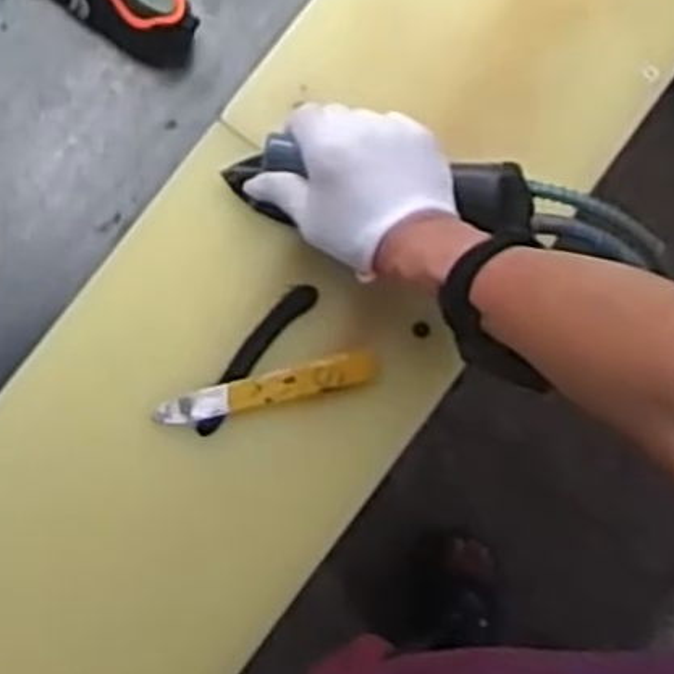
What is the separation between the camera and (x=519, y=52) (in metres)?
0.888

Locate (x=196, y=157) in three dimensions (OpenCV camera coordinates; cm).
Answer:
(-10.7, -13.6, 81.7)

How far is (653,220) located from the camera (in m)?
1.671

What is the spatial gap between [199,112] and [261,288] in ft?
0.584

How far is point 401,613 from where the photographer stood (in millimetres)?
1477

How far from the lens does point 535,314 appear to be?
572mm

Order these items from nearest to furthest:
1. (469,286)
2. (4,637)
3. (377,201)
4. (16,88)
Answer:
(469,286) < (377,201) < (4,637) < (16,88)

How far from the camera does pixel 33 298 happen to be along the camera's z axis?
2.845 feet

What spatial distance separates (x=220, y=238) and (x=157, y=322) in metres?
0.079

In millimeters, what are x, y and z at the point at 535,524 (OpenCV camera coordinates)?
(259, 246, 1472)

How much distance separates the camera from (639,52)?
891mm

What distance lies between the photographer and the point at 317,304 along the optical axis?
83.2 centimetres

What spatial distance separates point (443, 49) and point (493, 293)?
0.340 meters

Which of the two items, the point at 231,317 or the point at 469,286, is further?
the point at 231,317

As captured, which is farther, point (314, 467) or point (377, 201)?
point (314, 467)

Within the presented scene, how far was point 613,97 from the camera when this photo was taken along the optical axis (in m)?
0.890

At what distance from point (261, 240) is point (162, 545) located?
240 mm

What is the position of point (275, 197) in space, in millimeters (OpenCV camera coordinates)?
(-43, -95, 746)

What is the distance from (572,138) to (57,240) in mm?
423

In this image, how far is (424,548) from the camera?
4.970 ft

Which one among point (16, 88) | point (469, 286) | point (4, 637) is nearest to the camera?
point (469, 286)

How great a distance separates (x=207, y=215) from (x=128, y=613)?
0.984ft
